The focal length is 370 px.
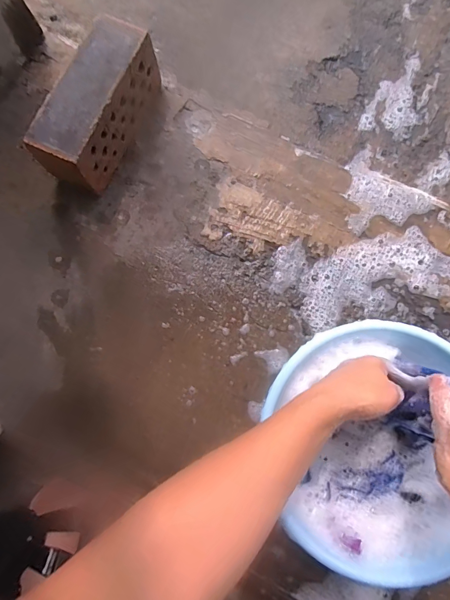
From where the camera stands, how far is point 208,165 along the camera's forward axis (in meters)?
0.60

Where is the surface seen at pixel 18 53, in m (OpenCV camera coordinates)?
(-0.338, -0.405, 0.605)

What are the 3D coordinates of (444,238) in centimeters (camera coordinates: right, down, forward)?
(33.6, -9.4, 56.2)

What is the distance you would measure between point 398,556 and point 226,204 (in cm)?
51.4

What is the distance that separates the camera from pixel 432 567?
40.3 cm

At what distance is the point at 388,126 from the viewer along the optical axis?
0.61 m

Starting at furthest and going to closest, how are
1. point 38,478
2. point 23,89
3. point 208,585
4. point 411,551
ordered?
1. point 23,89
2. point 38,478
3. point 411,551
4. point 208,585

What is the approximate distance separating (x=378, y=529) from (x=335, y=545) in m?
0.06

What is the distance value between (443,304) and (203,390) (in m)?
0.38

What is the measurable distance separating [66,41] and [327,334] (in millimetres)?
654

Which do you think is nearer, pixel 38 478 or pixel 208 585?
pixel 208 585

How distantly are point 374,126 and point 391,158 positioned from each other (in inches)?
2.51

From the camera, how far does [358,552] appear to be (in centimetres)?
41.7

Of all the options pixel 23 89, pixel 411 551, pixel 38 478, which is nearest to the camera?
pixel 411 551

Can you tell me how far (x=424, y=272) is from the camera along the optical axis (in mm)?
558

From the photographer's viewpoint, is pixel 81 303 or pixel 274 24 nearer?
pixel 81 303

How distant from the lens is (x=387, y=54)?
0.64 m

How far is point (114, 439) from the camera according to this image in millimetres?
522

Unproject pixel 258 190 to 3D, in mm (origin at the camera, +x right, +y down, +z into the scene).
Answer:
(53, -174, 587)

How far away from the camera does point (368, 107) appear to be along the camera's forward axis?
0.62 m

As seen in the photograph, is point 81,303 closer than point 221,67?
Yes

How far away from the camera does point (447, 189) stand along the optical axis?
0.58 m

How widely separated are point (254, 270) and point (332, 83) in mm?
358
